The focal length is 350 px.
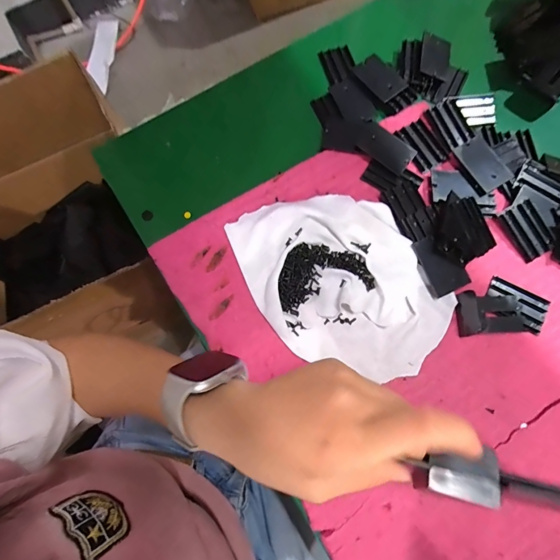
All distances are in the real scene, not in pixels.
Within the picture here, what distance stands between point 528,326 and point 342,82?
31.1cm

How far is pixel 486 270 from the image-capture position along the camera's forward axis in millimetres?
333

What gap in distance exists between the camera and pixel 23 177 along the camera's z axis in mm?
950

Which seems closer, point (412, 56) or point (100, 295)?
point (412, 56)

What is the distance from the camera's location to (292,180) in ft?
1.167

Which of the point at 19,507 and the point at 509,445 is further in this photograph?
the point at 509,445

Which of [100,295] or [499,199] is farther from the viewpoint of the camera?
[100,295]

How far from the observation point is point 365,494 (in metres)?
0.289

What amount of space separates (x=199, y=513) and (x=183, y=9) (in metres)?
1.600

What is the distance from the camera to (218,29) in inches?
54.18

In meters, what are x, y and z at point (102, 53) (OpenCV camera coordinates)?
(-0.640, -0.817, 1.255)

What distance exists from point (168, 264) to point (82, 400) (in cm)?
14.1

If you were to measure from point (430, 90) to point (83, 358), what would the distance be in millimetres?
445

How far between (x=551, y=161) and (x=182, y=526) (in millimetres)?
485

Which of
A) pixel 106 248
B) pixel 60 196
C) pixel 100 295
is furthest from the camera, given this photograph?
pixel 60 196

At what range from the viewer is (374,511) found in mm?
285

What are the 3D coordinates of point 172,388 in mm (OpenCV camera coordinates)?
(-69, 70, 226)

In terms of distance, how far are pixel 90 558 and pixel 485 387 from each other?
12.51 inches

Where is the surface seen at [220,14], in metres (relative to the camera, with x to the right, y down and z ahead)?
(-0.232, -1.030, 1.352)

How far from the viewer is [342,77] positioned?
0.384 m

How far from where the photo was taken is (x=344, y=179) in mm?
357

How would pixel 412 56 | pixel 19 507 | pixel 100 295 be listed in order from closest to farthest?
pixel 19 507 → pixel 412 56 → pixel 100 295

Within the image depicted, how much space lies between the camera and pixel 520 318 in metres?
0.313
